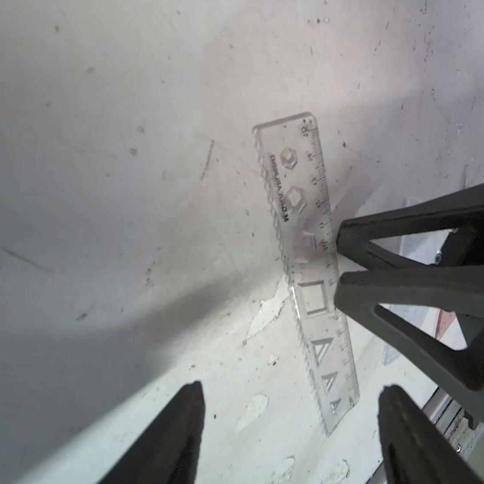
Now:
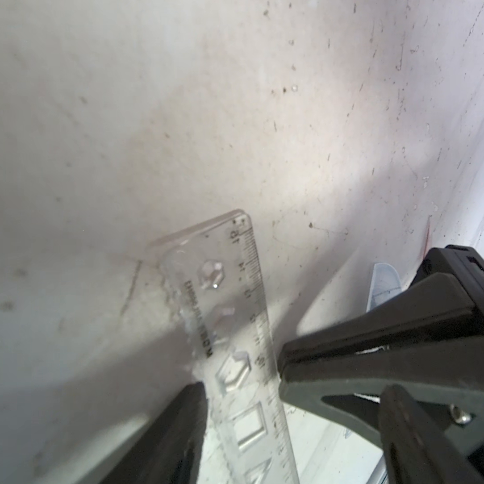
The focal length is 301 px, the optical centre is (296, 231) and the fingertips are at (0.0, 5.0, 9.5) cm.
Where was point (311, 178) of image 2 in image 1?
[344, 102]
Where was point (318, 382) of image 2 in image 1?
[371, 287]
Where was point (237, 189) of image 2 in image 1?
[282, 98]
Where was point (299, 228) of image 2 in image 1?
[334, 145]
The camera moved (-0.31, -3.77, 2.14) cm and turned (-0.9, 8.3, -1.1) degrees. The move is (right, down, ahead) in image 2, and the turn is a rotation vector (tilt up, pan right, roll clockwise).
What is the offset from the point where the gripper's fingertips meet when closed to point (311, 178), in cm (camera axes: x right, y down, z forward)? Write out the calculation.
In image 1: (344, 102)
Lens distortion: small
With the camera's turn undone = (344, 102) rotated by (0.9, -8.3, 1.1) degrees = (303, 99)
Shift in y = 99 - 178 = -79 px
Pixels from centre = 99 - 231 = -132 px
Depth = (focal length · move down - pixels from centre · move ahead) / shift = (301 · (-3.77) - (-132) · 2.14) / (-79) = (-1134.77 - (-282.48)) / (-79) = -852.29 / (-79) = 10.8 cm
Right of the camera = (x - centre x) · depth / focal length = (311 - 296) · 10.8 / 301 = 0.5 cm
Down from the camera = (y - centre y) · depth / focal length = (178 - 231) · 10.8 / 301 = -1.9 cm
From the fingertips = (right, down, depth) - fingertips = (0.5, -1.9, 10.8) - (0.0, 5.0, 9.5) = (0.5, -6.9, 1.3) cm
Would the fingertips close on that exact spot? no
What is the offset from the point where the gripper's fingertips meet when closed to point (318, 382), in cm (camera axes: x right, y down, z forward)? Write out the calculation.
In image 1: (371, 287)
Lens distortion: small
With the camera's turn undone = (371, 287) rotated by (0.9, -8.3, 1.1) degrees = (325, 282)
Shift in y = 282 - 382 = -100 px
Pixels from centre = 282 - 231 = 51 px
Depth = (focal length · move down - pixels from centre · move ahead) / shift = (301 · (-3.77) - 51 · 2.14) / (-100) = (-1134.77 - 109.14) / (-100) = -1243.91 / (-100) = 12.4 cm
Right of the camera ≈ 0.9 cm
Down from the camera ≈ 5.8 cm
From the fingertips = (right, down, depth) - fingertips = (0.9, 5.8, 12.4) - (0.0, 5.0, 9.5) = (0.9, 0.8, 2.9) cm
Would the fingertips close on that exact spot? no
